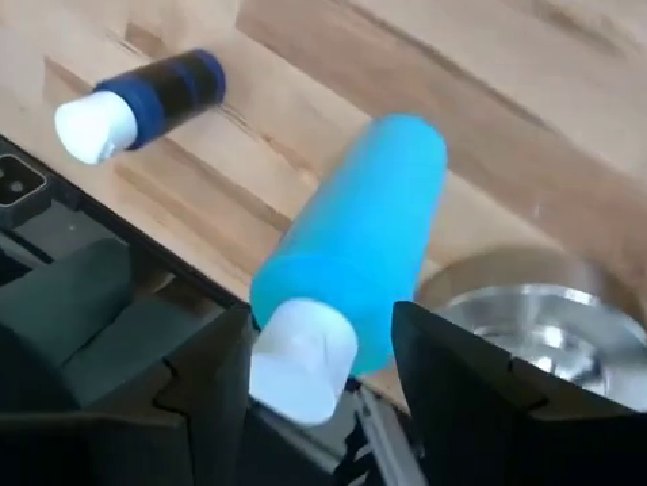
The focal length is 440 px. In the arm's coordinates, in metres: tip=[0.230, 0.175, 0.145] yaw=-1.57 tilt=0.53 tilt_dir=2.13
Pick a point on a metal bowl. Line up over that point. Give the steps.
Metal bowl: pixel (543, 339)
Where the gripper would land: (389, 214)
Error right in the image ≈ 0.073 m
Error up in the image ≈ -0.086 m
Image right, in the arm's axes = (cos(yaw), sin(yaw)) = (cos(-1.57), sin(-1.57)) = (0.001, -1.000)
Image up, in the arm's axes = (-sin(yaw), cos(yaw)) = (1.000, 0.001)
Move = error right * image right + error up * image up = 0.073 * (0.001, -1.000) + (-0.086) * (1.000, 0.001) = (-0.086, -0.073) m
New position = tip + move = (0.230, 0.175) + (-0.086, -0.073) = (0.144, 0.102) m
Length of the move = sqrt((-0.086)^2 + (-0.073)^2) = 0.113 m
Lined up already (within 0.02 m)? 0.113 >= 0.02, so no
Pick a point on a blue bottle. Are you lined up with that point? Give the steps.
Blue bottle: pixel (137, 103)
Where the gripper would land: (389, 214)
Error right in the image ≈ -0.120 m
Error up in the image ≈ 0.015 m
Image right, in the arm's axes = (cos(yaw), sin(yaw)) = (cos(-1.57), sin(-1.57)) = (0.001, -1.000)
Image up, in the arm's axes = (-sin(yaw), cos(yaw)) = (1.000, 0.001)
Move = error right * image right + error up * image up = -0.120 * (0.001, -1.000) + 0.015 * (1.000, 0.001) = (0.015, 0.120) m
New position = tip + move = (0.230, 0.175) + (0.015, 0.120) = (0.245, 0.295) m
Length of the move = sqrt(0.015^2 + 0.120^2) = 0.121 m
Lined up (within 0.02 m)? 0.121 >= 0.02, so no
